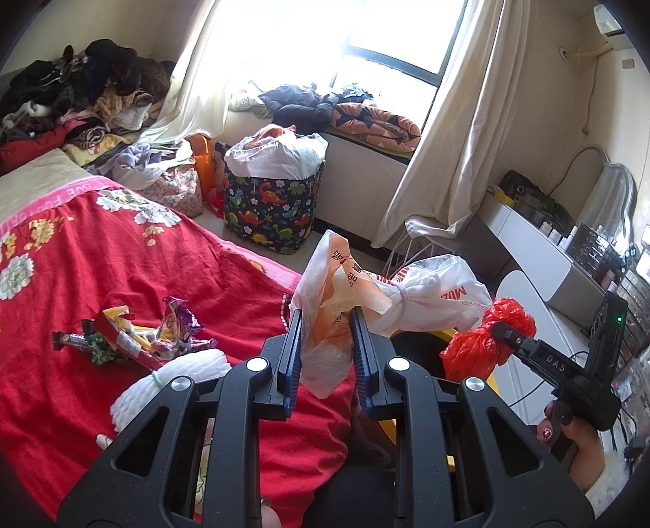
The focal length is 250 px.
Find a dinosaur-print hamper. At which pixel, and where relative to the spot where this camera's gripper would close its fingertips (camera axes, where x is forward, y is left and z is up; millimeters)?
(272, 211), offset (1039, 249, 259)

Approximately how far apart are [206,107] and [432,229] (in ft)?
5.131

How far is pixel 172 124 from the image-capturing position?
1193 millimetres

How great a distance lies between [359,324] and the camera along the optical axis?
0.328 feet

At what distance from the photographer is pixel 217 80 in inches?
48.48

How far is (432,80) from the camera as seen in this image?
4.965 ft

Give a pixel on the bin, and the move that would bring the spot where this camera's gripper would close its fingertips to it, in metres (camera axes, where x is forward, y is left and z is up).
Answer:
[431,337], offset (0.269, -0.189, -0.105)

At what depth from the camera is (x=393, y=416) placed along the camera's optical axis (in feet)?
0.214

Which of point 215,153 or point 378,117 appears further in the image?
point 215,153

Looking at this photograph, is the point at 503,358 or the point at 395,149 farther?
the point at 395,149

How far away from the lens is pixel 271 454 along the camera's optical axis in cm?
18.6

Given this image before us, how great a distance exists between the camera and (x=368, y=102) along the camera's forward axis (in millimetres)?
1293

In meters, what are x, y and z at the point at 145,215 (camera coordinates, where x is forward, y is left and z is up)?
(0.407, 0.363, 0.087)

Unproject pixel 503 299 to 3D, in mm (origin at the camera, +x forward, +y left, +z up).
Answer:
(224, -199, -46)

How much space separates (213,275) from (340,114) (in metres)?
1.314

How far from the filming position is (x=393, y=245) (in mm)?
1419

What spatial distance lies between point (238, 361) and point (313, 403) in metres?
0.099

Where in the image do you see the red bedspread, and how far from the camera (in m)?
[122,260], 0.300 m

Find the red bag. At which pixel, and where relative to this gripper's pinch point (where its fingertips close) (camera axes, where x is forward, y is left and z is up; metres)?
(484, 341), offset (0.075, -0.161, -0.049)

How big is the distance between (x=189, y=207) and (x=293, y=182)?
2.201 ft

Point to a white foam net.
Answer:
[146,394]
